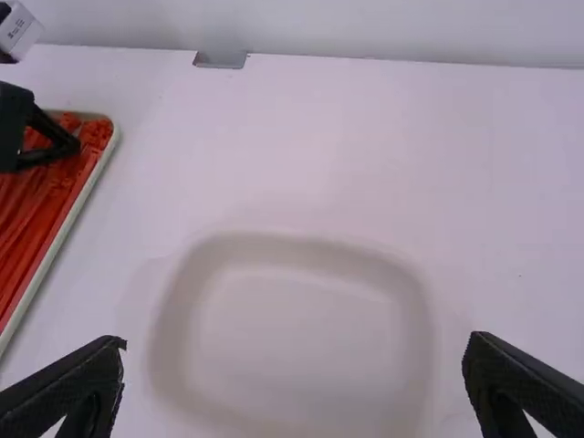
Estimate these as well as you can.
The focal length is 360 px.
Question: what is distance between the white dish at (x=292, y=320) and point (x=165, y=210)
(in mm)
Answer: 158 mm

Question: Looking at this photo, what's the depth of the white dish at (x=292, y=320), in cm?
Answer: 27.1 cm

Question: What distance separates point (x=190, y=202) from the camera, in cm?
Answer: 33.5 cm

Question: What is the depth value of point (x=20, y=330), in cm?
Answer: 28.0 cm

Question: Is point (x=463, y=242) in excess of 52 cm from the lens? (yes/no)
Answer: No

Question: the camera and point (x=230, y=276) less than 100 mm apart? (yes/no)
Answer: No

